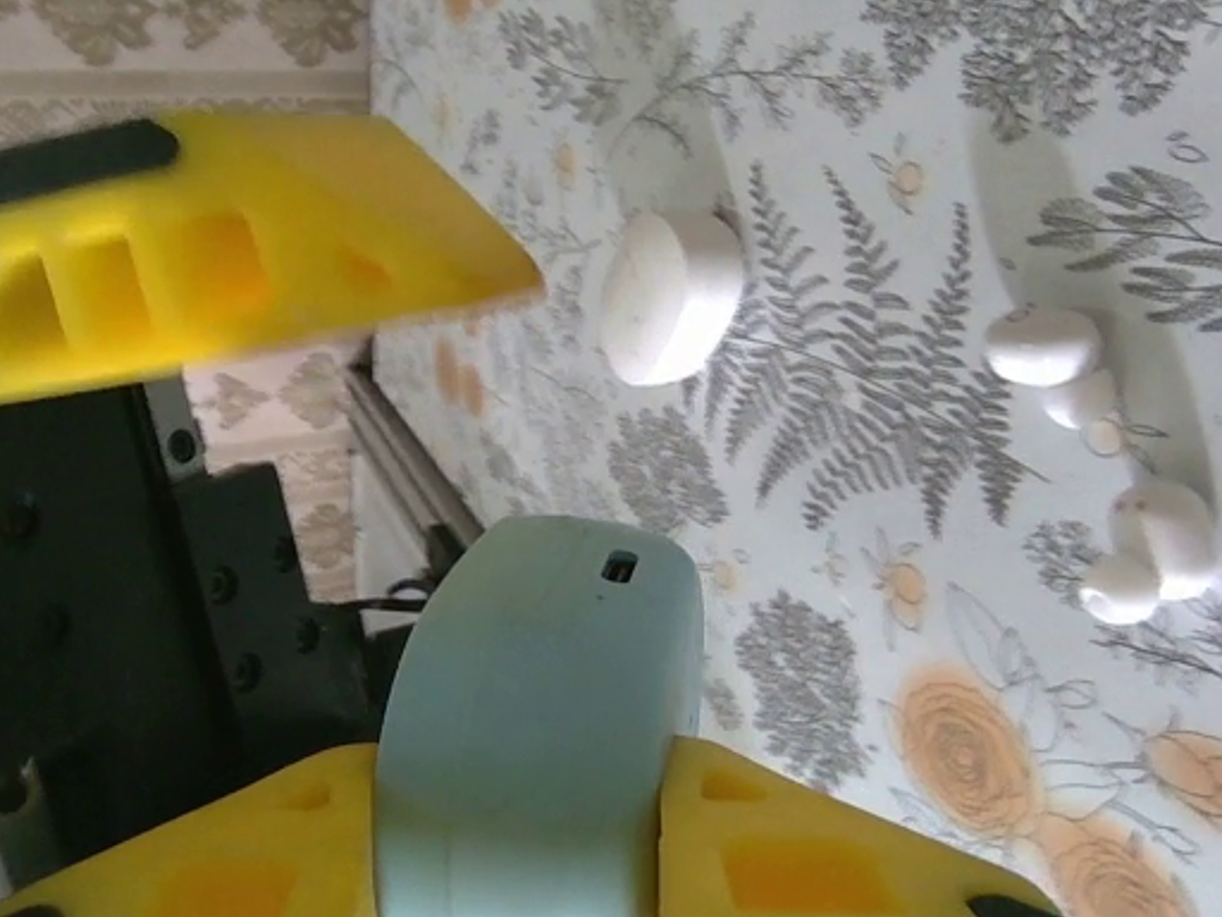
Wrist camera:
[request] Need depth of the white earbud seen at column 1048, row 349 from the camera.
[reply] In camera coordinates, the white earbud seen at column 1048, row 349 has a depth of 0.177 metres.
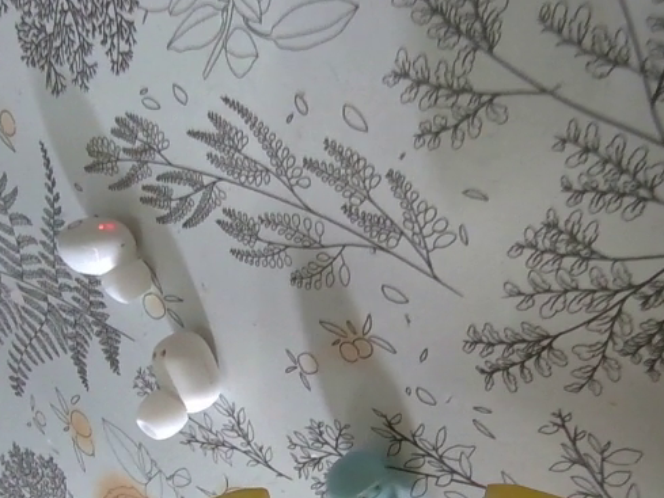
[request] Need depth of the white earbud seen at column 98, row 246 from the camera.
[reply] In camera coordinates, the white earbud seen at column 98, row 246 has a depth of 0.136 metres.
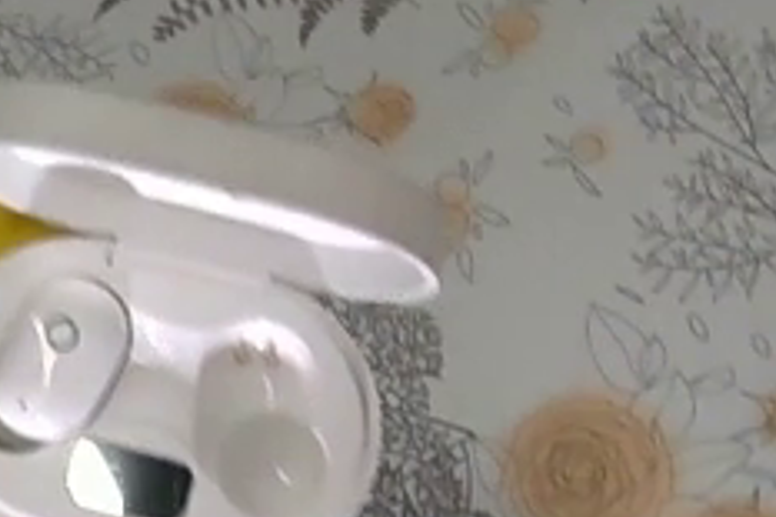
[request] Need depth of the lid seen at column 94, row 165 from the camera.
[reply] In camera coordinates, the lid seen at column 94, row 165 has a depth of 0.137 metres.
